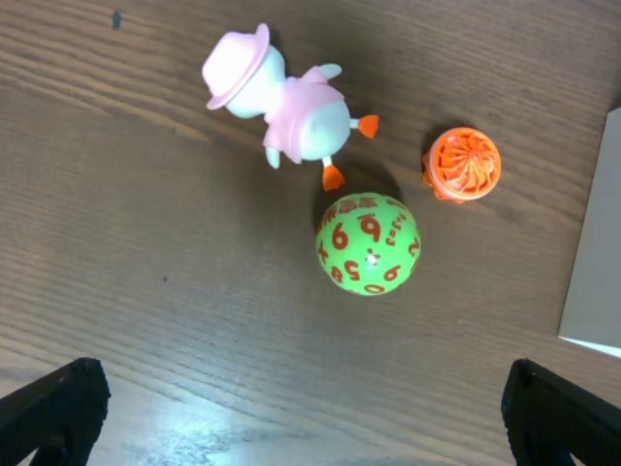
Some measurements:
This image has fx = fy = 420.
Sideways adjustment for the orange toy at (463,162)? Give it in centimeters. Answer: right: 11.6 centimetres
In the direction the fingers point, how far is the orange toy at (463,162) ahead of the jaws? Give it in centimeters. Answer: 21.5 centimetres
By how much, and which way, is the green ball at (368,241) off to the side of the gripper? Give it in centimeters. Answer: right: 4.1 centimetres
Robot self-check: advance 7.6 centimetres in gripper direction; still short of the green ball at (368,241)? (Y/N) Answer: Y
